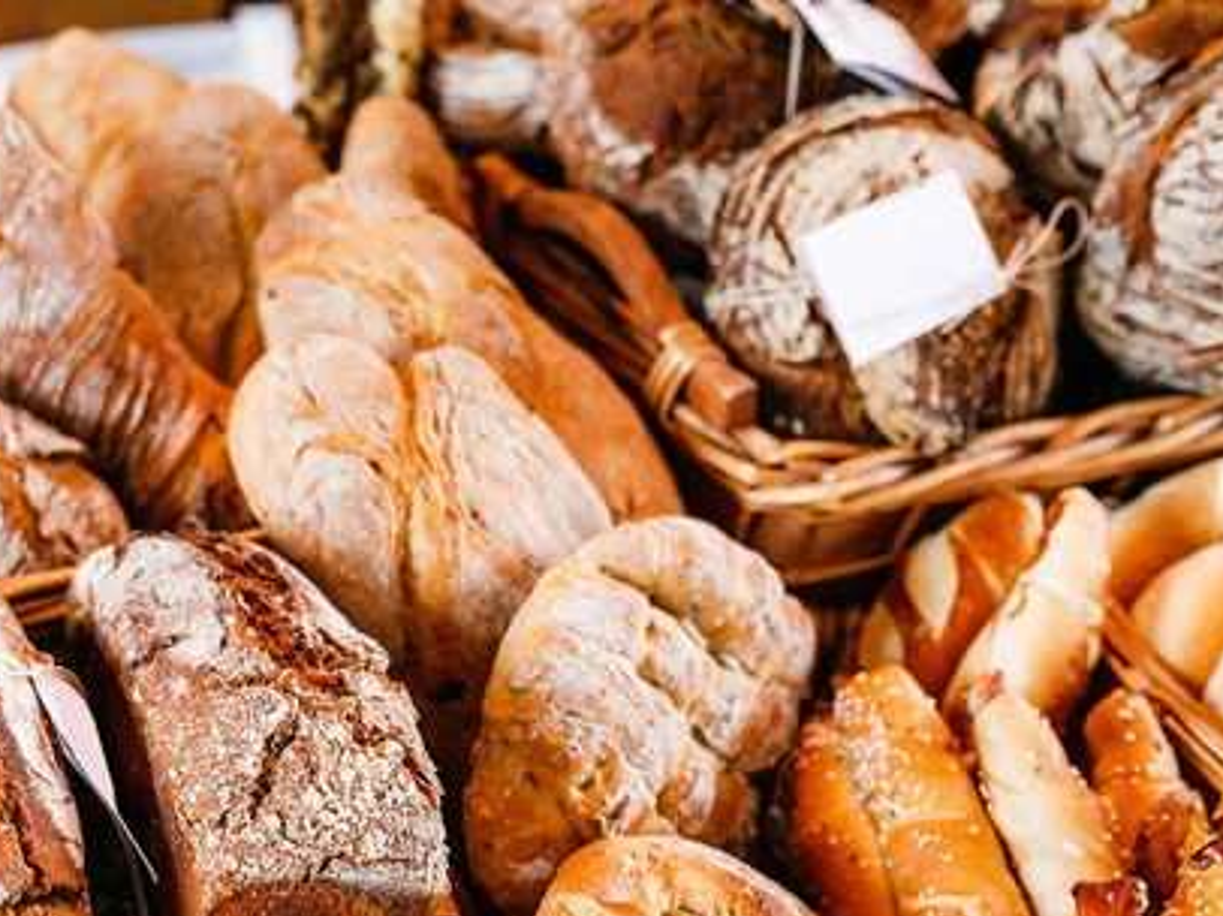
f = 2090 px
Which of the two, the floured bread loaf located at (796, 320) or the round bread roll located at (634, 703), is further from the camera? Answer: floured bread loaf
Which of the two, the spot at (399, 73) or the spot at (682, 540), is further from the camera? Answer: spot at (399, 73)
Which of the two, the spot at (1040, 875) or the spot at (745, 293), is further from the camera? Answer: spot at (745, 293)
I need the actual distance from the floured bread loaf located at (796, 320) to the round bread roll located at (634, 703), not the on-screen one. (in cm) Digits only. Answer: 24.9
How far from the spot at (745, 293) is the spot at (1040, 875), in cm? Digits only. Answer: 32.5
